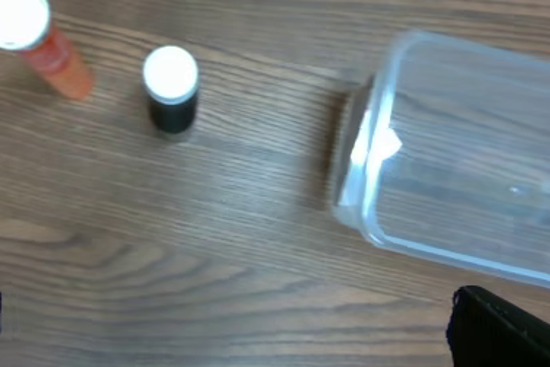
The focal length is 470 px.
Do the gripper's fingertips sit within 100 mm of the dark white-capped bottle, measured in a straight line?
Nope

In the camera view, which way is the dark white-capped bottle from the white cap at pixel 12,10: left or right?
Right

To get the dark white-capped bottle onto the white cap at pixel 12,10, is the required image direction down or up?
Up

